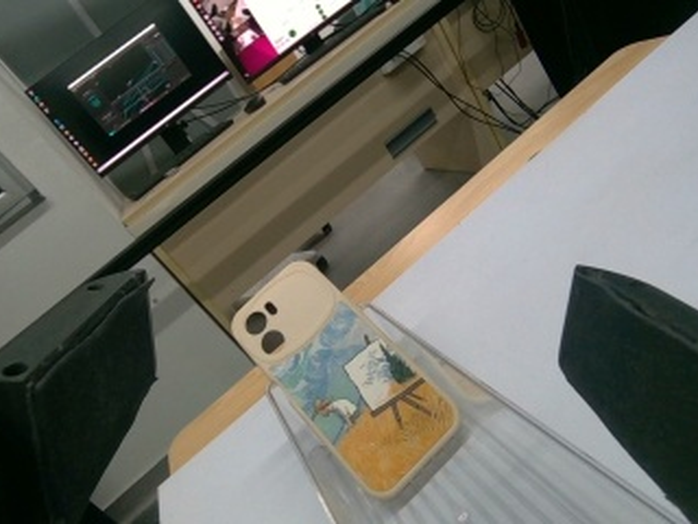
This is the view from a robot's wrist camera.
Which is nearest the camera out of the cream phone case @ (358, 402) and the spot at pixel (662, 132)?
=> cream phone case @ (358, 402)
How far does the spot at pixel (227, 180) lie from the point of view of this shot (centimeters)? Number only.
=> 111.7
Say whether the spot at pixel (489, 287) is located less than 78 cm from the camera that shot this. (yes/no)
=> Yes.
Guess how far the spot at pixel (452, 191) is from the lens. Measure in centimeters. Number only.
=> 201.7
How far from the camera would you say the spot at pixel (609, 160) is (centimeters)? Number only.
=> 45.9
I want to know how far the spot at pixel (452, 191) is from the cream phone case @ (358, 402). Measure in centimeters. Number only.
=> 179.5
